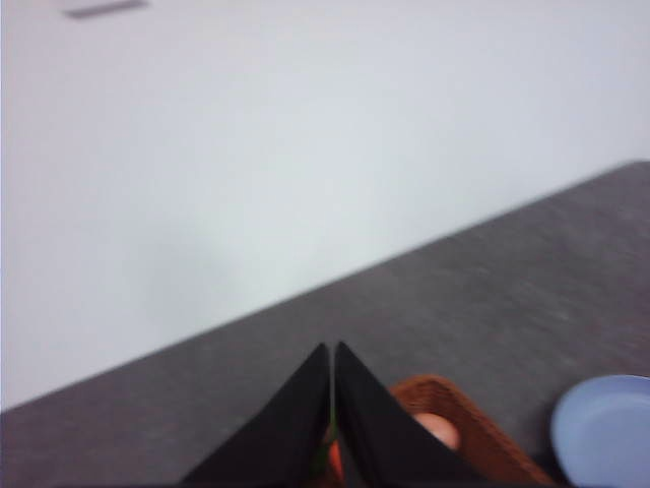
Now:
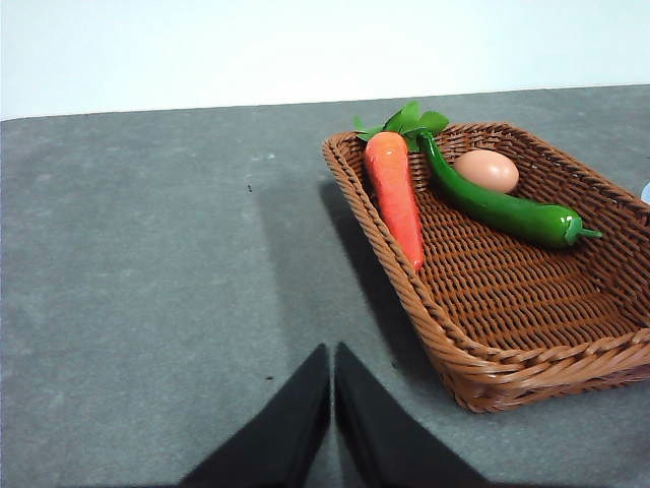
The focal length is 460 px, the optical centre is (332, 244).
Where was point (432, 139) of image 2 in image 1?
hidden
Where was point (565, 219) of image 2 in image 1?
out of view
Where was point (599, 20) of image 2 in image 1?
[477, 175]
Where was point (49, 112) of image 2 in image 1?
[13, 406]
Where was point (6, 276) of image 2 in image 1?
out of view
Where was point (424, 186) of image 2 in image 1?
hidden
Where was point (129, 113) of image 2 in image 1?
[90, 382]
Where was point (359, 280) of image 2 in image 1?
out of view
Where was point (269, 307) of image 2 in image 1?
out of view
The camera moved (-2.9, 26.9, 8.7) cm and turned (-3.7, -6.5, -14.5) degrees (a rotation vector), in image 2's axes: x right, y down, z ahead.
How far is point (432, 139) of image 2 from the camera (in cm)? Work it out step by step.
In image 1: hidden, so can't triangulate
Depth by eye ≈ 41.9 cm
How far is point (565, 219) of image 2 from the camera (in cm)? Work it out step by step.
In image 1: out of view, so can't triangulate
Depth by eye ≈ 33.6 cm
